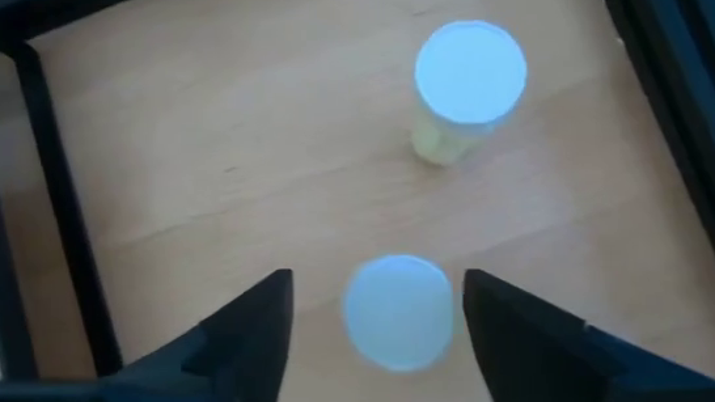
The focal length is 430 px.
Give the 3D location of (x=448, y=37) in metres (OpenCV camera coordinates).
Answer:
(0.022, -0.040, 0.103)

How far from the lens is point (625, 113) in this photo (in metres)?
0.15

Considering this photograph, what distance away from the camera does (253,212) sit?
0.538ft

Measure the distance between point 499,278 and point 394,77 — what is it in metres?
0.10

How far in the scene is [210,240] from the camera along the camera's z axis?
6.48 inches

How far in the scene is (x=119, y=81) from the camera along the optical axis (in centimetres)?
17.3

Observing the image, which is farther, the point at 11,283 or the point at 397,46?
the point at 397,46

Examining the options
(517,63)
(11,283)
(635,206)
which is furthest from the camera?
(635,206)

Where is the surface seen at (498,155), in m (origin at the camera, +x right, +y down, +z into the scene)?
(0.052, -0.017, 0.157)

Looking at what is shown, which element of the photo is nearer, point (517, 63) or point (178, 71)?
point (517, 63)

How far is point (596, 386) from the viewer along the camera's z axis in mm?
64

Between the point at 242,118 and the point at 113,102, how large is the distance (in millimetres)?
57

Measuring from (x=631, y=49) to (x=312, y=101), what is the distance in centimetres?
11.7

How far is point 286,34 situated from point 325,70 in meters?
0.02

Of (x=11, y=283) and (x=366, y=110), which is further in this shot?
(x=366, y=110)

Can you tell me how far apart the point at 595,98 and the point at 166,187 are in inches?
6.55

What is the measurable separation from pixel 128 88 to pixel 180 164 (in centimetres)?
4.0

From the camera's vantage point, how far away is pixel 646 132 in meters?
0.15

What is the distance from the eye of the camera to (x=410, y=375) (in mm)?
154

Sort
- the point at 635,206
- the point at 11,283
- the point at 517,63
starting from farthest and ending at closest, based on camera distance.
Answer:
1. the point at 635,206
2. the point at 11,283
3. the point at 517,63

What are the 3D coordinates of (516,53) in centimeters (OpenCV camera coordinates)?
(3.8, -3.5, 10.2)

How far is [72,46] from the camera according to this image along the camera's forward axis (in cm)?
17.6

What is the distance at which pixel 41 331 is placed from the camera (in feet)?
0.53
